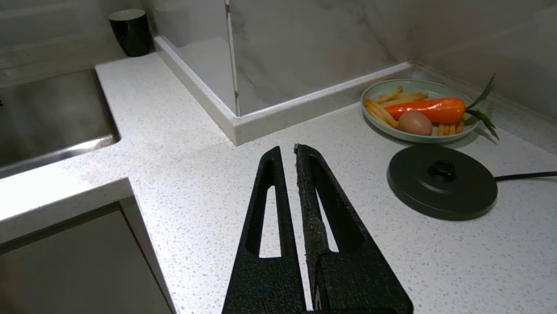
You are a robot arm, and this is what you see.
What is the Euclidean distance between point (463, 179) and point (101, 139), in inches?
Straight line: 34.7in.
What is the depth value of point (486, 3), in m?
The camera is 0.506m from point (486, 3).
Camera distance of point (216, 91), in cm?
I'd estimate 57.7cm.
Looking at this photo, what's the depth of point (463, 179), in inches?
Looks like 18.1in.
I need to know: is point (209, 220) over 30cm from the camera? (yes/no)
yes
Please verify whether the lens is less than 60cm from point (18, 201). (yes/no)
yes
